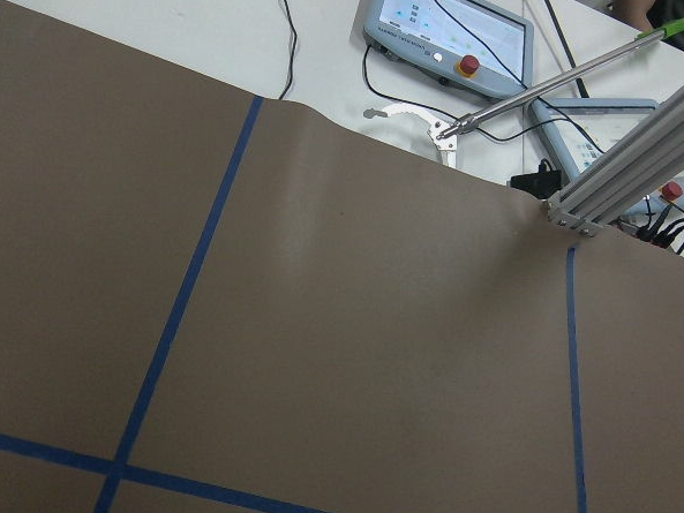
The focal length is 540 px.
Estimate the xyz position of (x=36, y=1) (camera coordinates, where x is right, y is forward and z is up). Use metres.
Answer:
(-0.394, 0.692, 0.329)

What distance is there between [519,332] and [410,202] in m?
0.18

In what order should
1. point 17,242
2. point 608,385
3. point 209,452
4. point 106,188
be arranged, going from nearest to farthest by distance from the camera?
point 209,452
point 17,242
point 106,188
point 608,385

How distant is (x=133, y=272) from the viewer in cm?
45.9

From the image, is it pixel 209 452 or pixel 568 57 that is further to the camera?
pixel 568 57

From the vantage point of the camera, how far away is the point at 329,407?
1.500 ft

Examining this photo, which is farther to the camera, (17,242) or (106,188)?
(106,188)

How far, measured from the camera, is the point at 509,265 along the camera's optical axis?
593 mm

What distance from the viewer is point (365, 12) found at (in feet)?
2.92

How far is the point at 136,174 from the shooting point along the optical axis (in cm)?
50.4

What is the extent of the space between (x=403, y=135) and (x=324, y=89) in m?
0.13

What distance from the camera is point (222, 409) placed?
429 millimetres

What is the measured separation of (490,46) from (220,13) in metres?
0.44

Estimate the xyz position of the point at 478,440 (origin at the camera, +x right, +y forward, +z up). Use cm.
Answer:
(12.4, 48.6, -16.8)

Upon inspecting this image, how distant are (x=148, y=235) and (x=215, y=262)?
0.06 m

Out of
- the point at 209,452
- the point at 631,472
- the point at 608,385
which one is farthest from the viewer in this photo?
the point at 608,385

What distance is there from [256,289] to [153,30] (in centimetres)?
45.4

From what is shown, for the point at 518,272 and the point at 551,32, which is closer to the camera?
the point at 518,272

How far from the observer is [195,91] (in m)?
0.57

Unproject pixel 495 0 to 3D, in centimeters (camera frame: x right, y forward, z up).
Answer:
(29.7, 103.9, 49.6)

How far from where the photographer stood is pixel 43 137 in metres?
0.49

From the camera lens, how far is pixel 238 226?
0.51m

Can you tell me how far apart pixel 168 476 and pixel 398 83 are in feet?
2.14
